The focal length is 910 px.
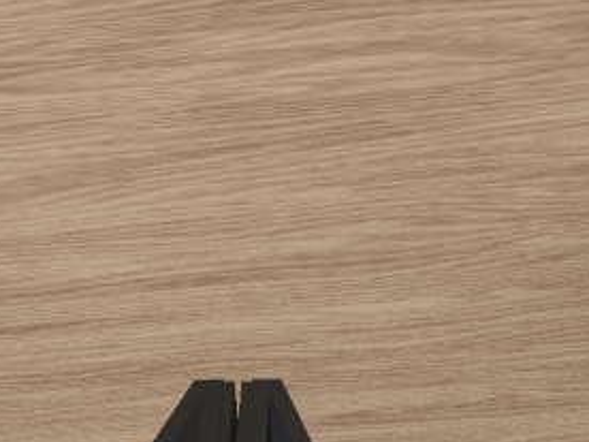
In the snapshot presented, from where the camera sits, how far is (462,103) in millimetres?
372

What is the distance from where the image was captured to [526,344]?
453 millimetres

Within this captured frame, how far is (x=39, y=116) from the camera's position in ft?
1.24

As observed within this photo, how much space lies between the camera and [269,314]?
1.446ft
